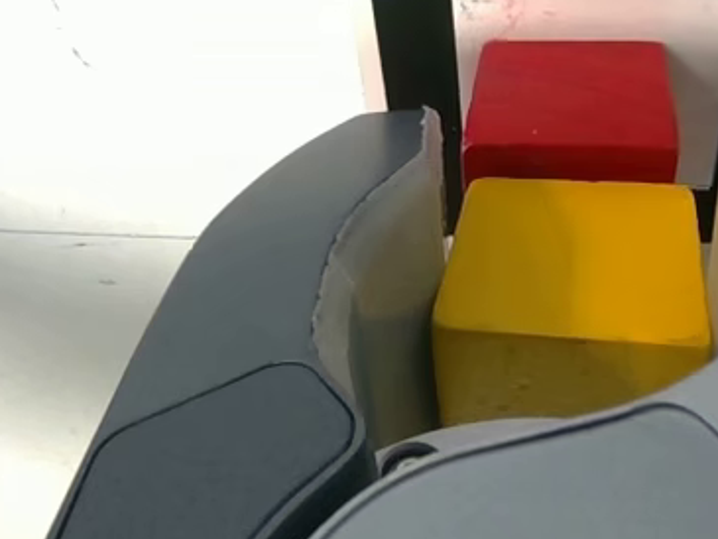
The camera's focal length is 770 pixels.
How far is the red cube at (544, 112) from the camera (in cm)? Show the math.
True size ≈ 4.0 cm
Edges: (469, 112), (675, 112)
Size in pixels = 675 - 469 = 206 px
Depth = focal length * true size / size in pixels = 770 * 4.0 / 206 = 15.0 cm
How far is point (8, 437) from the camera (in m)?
0.320
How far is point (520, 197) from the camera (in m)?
0.129
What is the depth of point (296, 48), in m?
0.180
